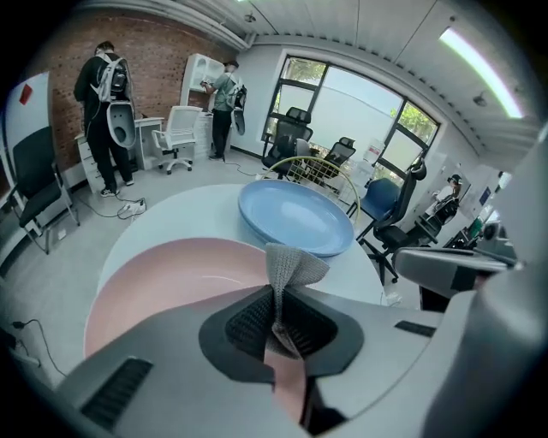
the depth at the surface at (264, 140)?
Around 108.2 inches
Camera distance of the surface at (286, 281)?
Around 3.3 inches
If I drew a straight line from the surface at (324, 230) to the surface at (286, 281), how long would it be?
Around 8.7 inches
